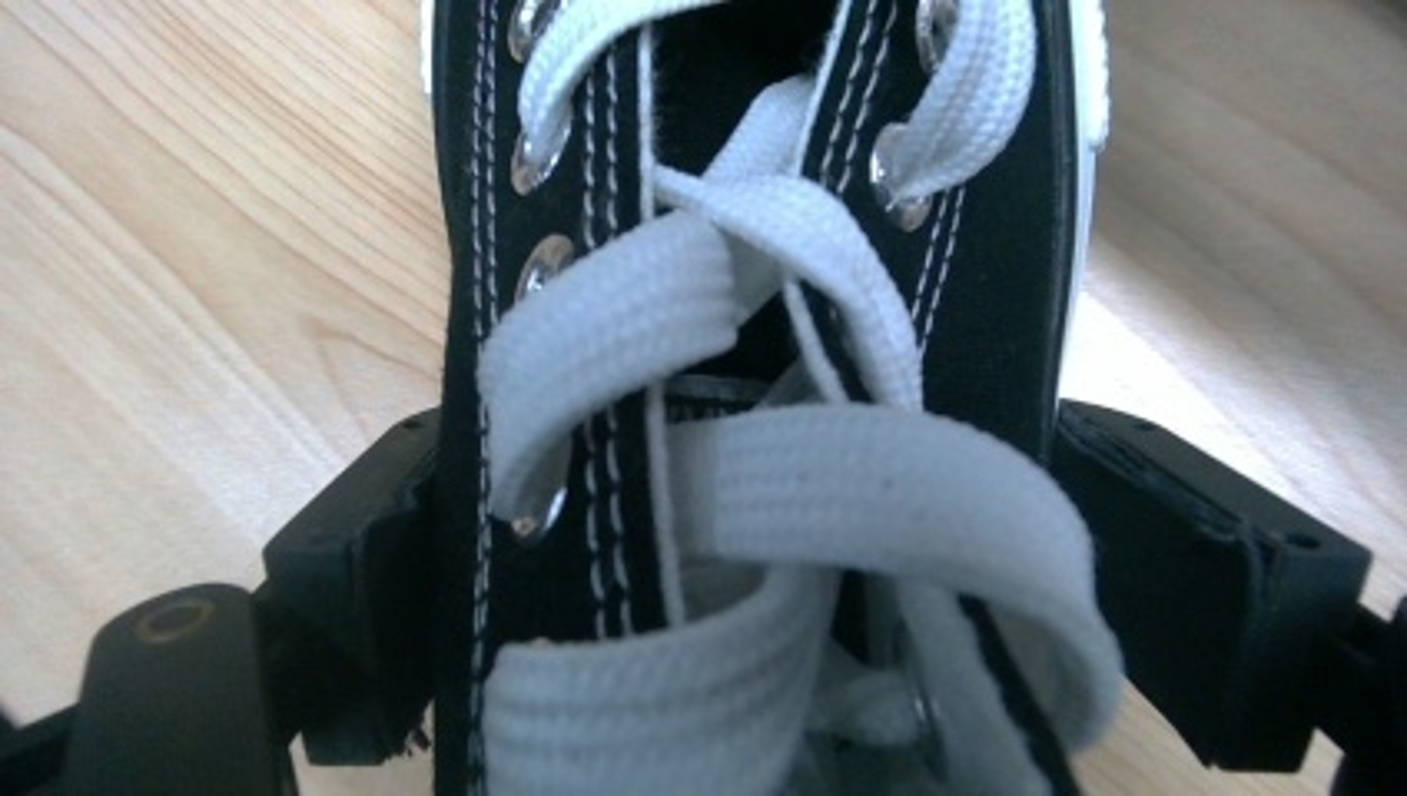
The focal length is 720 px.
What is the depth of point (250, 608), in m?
0.061
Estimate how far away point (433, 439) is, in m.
0.084
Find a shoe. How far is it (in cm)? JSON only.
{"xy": [764, 605], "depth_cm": 5.5}
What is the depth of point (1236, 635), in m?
0.065
